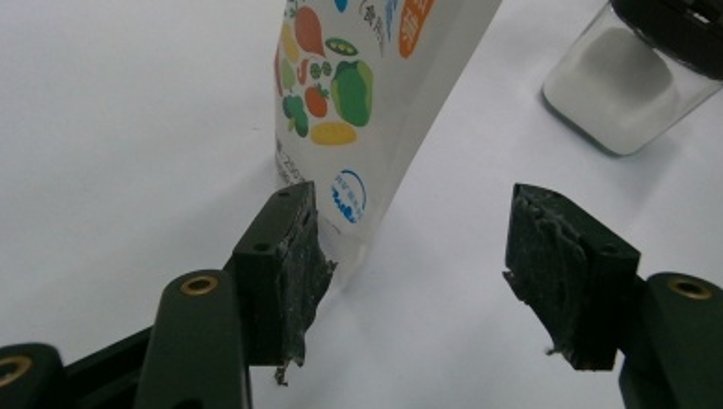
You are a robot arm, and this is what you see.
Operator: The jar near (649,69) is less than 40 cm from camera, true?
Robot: yes
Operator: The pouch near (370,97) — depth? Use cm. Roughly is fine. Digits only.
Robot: 11
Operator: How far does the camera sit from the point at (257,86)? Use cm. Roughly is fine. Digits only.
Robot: 21
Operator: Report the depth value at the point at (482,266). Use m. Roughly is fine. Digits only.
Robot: 0.18
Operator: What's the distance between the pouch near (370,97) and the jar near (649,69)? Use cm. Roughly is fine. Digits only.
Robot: 18
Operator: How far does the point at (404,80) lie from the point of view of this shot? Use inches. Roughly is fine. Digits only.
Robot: 4
